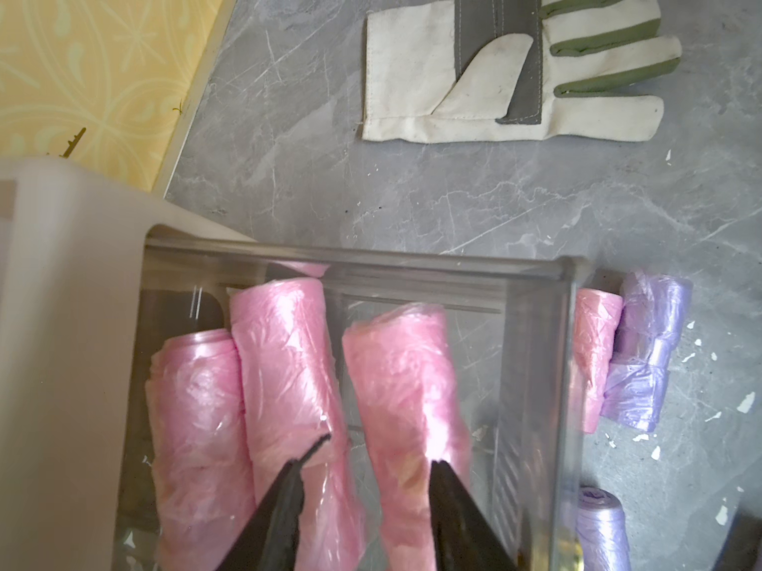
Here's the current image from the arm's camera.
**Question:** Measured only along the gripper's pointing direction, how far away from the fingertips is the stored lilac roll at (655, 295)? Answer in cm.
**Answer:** 14.7 centimetres.

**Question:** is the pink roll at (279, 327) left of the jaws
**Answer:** Yes.

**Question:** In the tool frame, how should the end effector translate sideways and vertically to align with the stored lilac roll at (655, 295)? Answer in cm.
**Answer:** 20.8 centimetres right, 2.2 centimetres down.

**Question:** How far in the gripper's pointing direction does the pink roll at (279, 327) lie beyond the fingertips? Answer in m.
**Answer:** 0.044 metres.

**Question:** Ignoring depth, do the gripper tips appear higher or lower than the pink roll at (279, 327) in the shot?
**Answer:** Lower.

